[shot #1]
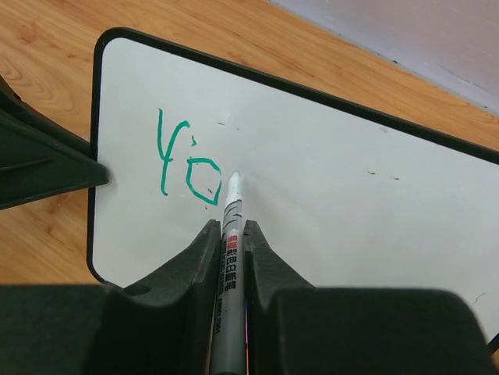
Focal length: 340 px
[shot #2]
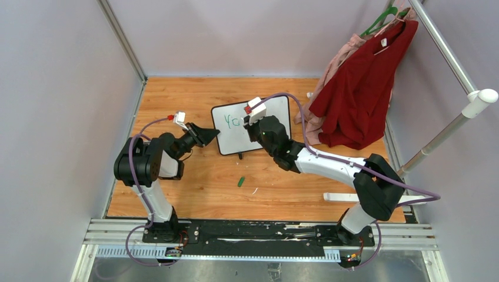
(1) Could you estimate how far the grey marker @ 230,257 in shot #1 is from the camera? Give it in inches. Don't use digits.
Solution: Five inches
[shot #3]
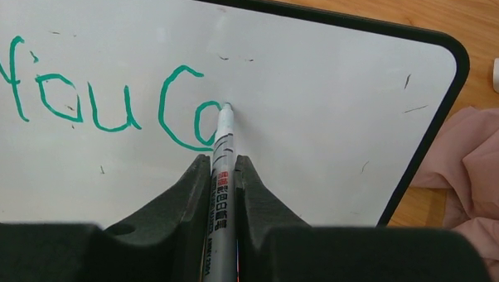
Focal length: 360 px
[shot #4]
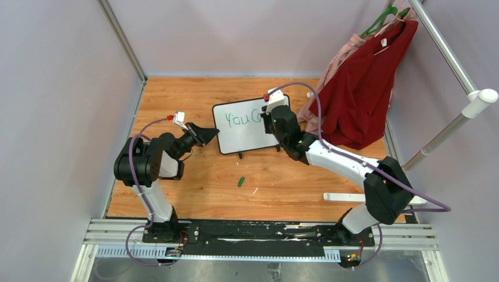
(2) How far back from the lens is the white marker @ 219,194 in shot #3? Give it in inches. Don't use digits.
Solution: Five inches
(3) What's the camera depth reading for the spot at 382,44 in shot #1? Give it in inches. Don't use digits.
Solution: Nineteen inches
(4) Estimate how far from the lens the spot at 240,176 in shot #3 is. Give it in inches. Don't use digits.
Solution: Five inches
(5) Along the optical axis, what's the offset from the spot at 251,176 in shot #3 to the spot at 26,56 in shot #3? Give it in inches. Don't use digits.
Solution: Three inches
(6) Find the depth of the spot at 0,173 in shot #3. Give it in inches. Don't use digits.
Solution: Ten inches
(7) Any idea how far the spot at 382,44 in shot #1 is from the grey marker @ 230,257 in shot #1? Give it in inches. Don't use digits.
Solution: Nineteen inches
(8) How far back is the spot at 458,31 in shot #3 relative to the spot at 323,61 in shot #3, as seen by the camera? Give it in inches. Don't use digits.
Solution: Nine inches
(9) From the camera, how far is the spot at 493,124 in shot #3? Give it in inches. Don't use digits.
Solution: Twelve inches
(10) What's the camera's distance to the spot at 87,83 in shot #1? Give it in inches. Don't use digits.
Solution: Sixteen inches
